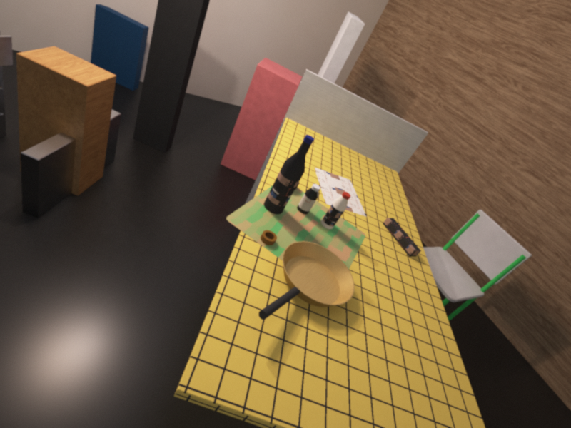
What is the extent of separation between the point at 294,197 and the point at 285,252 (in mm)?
395

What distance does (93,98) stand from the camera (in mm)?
1717

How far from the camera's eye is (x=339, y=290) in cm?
102.4

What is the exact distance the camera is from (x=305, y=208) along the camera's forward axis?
4.138 feet

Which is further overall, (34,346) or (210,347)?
(34,346)

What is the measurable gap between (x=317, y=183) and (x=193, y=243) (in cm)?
99.9

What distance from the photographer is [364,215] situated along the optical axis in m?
1.48

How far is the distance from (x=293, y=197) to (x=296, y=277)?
0.43 meters

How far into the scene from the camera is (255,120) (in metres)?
2.70

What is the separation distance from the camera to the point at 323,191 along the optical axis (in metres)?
1.49

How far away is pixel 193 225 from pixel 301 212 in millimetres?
1181

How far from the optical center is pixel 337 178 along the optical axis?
1.65 meters

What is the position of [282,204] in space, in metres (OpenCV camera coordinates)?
(-0.011, -0.034, 1.172)

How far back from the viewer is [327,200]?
1.44 meters

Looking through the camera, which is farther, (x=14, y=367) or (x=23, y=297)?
(x=23, y=297)

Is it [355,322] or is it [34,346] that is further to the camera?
[34,346]

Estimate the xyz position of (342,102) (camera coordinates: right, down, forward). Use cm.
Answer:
(32.8, -64.6, 192.1)
